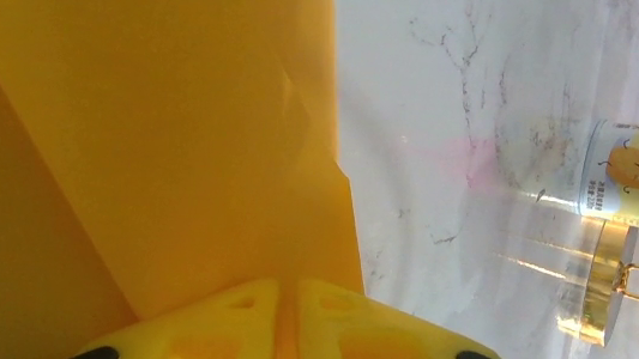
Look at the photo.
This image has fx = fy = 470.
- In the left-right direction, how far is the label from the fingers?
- Right: 0.228 m.
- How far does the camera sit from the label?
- 0.316 m.
